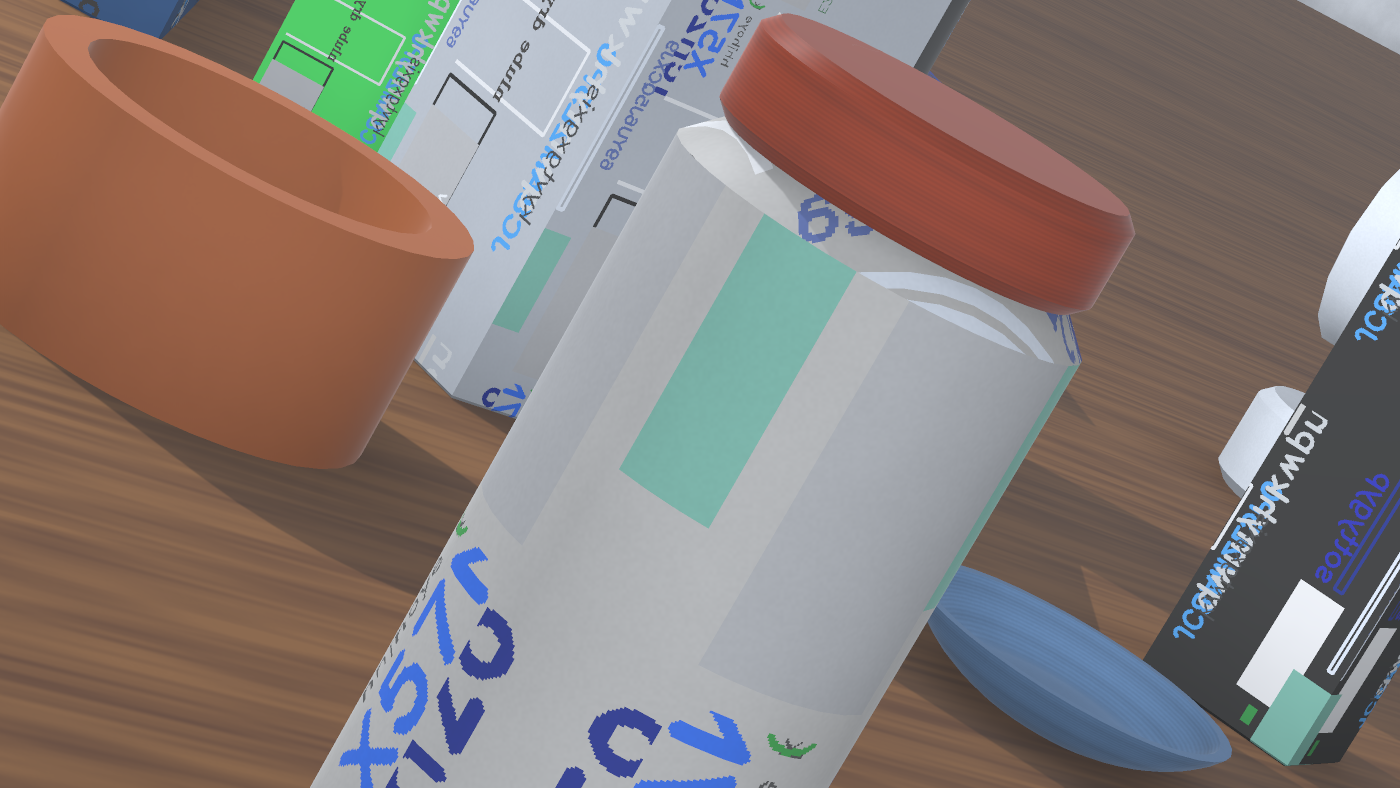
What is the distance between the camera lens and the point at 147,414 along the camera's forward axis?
0.696 meters

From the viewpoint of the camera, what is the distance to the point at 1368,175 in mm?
3067

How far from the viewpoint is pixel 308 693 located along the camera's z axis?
1.979 ft

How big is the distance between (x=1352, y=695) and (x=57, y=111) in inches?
15.38

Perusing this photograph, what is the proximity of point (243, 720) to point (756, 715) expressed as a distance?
128mm

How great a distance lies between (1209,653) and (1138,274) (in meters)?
0.749

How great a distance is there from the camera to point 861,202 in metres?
0.461

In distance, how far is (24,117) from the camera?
0.706 meters

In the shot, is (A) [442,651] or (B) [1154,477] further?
(B) [1154,477]

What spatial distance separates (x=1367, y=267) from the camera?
124.2 cm

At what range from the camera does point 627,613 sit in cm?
47.1

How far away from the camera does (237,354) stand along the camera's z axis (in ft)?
2.284

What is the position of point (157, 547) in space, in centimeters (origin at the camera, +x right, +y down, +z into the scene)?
(-9.2, 2.6, 63.0)

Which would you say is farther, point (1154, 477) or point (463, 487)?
point (1154, 477)

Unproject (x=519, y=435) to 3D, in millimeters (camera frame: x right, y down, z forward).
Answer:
(-24, 5, 488)

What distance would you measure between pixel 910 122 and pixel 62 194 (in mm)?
276

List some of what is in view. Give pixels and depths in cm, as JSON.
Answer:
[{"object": "bowl", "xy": [1072, 675], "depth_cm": 86.9}]

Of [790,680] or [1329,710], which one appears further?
[1329,710]
